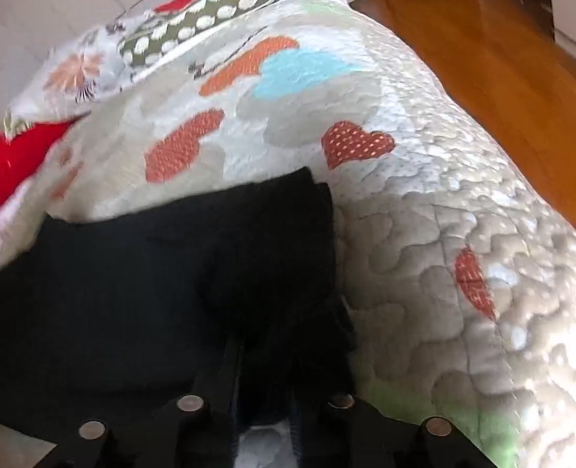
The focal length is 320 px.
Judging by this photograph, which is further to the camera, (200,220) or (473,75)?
(473,75)

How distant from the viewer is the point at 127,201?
0.266 meters

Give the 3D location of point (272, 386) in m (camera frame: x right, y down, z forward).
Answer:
(-0.004, 0.052, 0.102)

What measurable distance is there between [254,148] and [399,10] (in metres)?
2.001

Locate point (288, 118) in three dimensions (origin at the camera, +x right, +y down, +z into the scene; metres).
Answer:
(0.001, -0.084, 0.227)

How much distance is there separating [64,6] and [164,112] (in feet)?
7.419

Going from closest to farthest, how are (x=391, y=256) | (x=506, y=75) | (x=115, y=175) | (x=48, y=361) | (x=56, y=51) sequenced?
(x=391, y=256) < (x=48, y=361) < (x=115, y=175) < (x=56, y=51) < (x=506, y=75)

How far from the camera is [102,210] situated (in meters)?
0.289

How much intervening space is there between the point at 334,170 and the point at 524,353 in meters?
0.132

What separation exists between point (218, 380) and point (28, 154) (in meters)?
0.959

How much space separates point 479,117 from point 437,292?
1071mm

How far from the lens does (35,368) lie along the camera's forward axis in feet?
0.531

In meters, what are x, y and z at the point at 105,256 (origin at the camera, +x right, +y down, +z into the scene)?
(-0.132, 0.015, 0.210)

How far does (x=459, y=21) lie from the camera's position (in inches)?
50.63

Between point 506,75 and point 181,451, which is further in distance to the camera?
point 506,75

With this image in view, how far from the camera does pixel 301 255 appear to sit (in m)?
0.135

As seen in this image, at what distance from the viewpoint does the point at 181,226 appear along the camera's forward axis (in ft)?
0.631

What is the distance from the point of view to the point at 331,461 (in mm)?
65

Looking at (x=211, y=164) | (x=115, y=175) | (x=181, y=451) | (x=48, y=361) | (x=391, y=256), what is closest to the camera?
(x=181, y=451)

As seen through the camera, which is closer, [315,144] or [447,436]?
[447,436]

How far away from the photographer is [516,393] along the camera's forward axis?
0.077 meters

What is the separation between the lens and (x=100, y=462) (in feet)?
0.165

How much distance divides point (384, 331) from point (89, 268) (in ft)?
0.677
